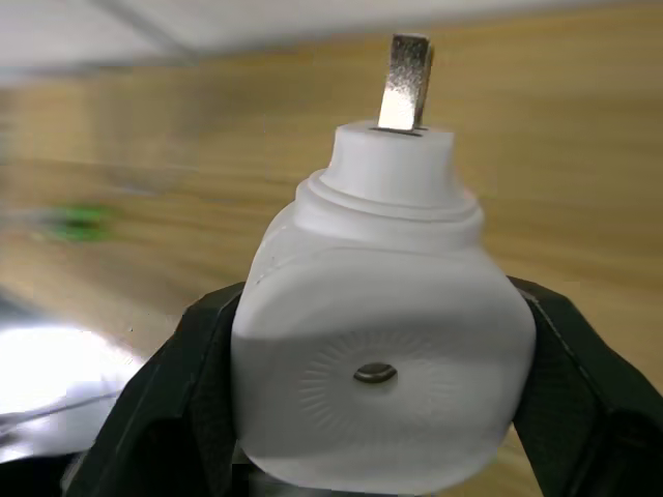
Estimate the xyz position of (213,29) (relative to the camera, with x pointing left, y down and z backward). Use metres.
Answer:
(0.095, -0.178, -0.323)

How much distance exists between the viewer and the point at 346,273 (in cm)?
6.6

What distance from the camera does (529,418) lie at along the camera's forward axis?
76 millimetres

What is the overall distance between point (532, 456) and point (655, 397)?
0.082 ft

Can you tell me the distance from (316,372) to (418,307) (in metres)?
0.02

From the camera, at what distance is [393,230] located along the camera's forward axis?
0.07 metres

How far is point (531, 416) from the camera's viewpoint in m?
0.08

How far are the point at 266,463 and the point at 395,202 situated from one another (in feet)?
0.19

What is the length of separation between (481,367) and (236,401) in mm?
46

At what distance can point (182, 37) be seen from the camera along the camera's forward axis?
348mm

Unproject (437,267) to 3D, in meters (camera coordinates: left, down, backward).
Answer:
(-0.018, 0.003, -0.067)

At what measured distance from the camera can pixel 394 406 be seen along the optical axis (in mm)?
79

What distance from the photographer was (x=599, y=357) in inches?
2.50

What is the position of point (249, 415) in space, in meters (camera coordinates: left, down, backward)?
(0.015, 0.031, -0.076)

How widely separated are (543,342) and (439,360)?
1.9 centimetres

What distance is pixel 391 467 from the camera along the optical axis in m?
0.08

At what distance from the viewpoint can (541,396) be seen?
72 mm

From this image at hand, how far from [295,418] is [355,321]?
25 millimetres
